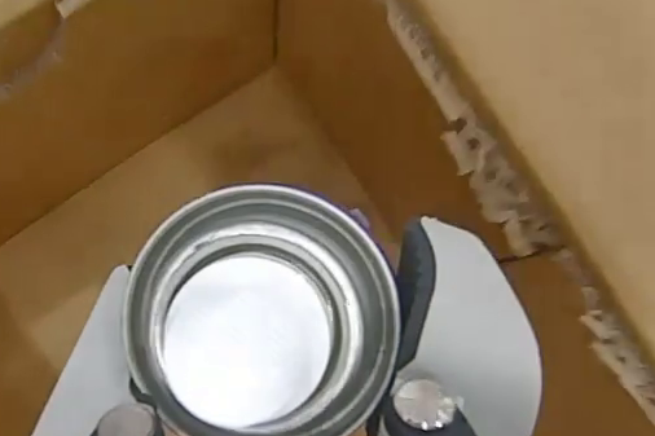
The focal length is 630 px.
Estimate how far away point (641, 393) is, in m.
0.19
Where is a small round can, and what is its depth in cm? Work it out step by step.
Pixel: (268, 293)
Endpoints: (124, 323), (399, 323)
Size in the image = 399 − 124 = 275 px
Physical size ≈ 4.3 cm
Distance from the camera = focal length × physical size ÷ size in the image = 630 × 4.3 ÷ 275 = 9.9 cm
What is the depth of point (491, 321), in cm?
10.0
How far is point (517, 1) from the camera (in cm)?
18.6
